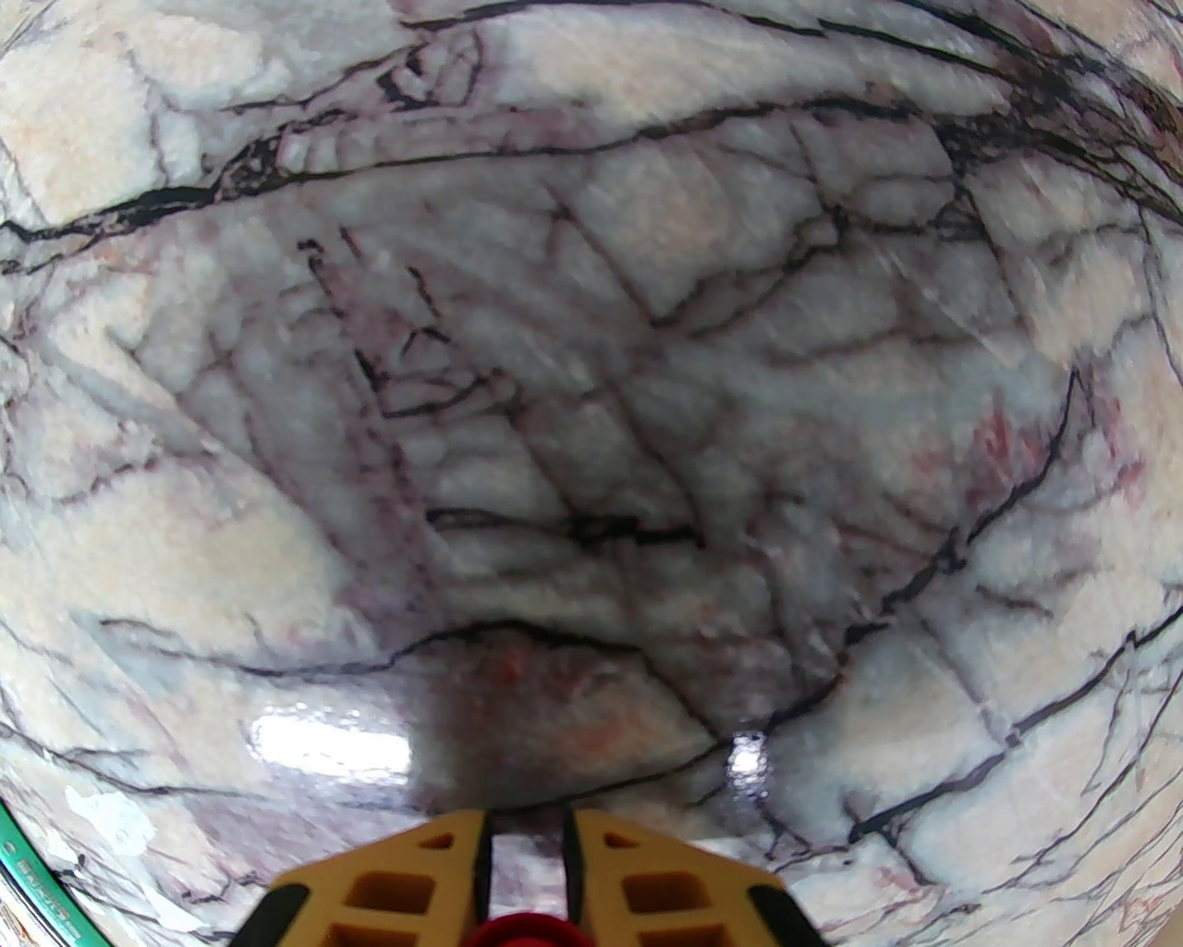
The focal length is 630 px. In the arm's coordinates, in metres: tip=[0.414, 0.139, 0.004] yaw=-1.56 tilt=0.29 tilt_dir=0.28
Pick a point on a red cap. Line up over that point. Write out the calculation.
Red cap: at (527, 929)
Going straight down, the gripper lands at: (547, 789)
Gap right in the picture ~ -0.001 m
Gap up in the picture ~ 0.001 m
Picture right, in the arm's axes = (cos(yaw), sin(yaw)) = (cos(-1.56), sin(-1.56)) = (0.011, -1.000)
Picture up, in the arm's axes = (-sin(yaw), cos(yaw)) = (1.000, 0.011)
Move = gap right * picture right + gap up * picture up = -0.001 * (0.011, -1.000) + 0.001 * (1.000, 0.011) = (0.001, 0.001) m
Goal = tip + move = (0.414, 0.139) + (0.001, 0.001) = (0.415, 0.140) m
Distance to move = sqrt(0.001**2 + 0.001**2) = 0.001 m
Lined up before moving (within 0.02 m)? 0.001 < 0.02, so yes
